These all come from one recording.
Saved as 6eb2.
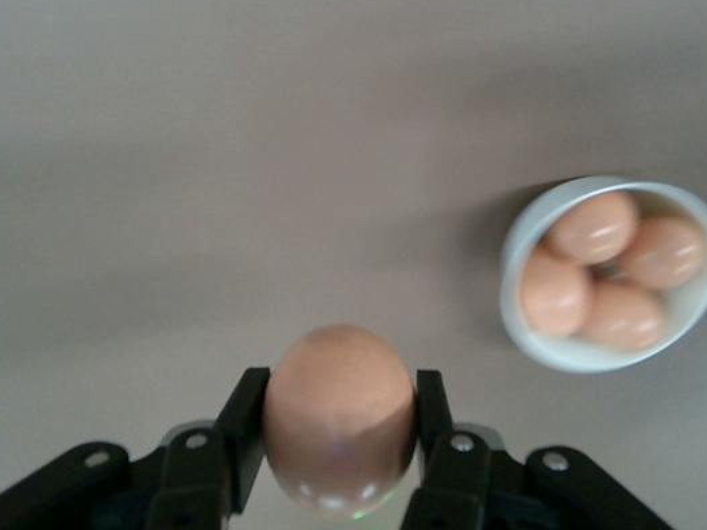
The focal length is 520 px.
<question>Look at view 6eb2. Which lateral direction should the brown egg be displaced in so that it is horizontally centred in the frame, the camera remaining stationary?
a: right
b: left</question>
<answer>b</answer>
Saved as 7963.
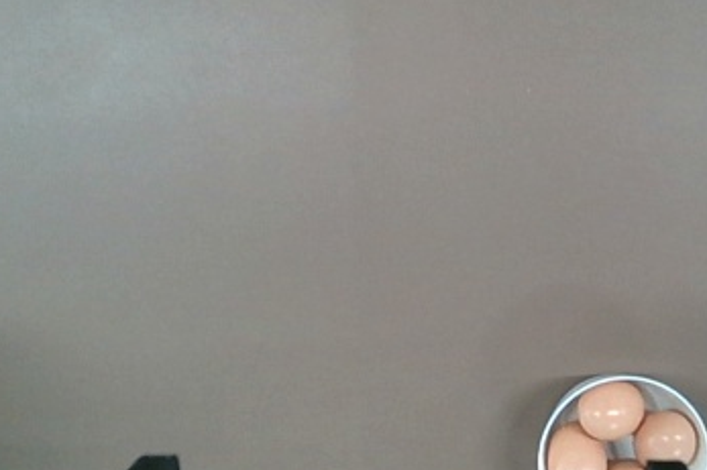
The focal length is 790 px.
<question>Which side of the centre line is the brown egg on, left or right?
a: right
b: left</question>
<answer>a</answer>
